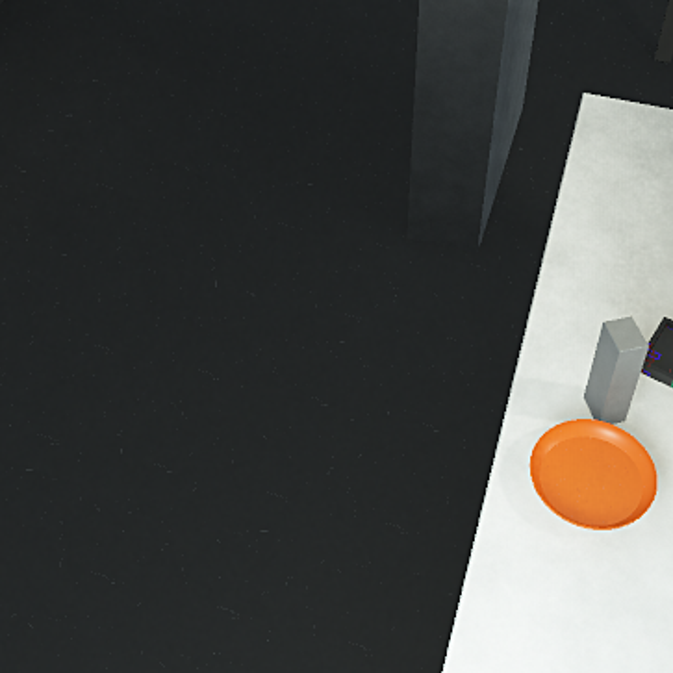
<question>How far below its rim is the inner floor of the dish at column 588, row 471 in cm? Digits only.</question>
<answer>1.4</answer>
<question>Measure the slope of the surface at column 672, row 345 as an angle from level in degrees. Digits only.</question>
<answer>0</answer>
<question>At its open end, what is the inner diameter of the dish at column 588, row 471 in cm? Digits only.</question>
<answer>11.8</answer>
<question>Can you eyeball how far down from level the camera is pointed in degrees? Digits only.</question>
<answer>50</answer>
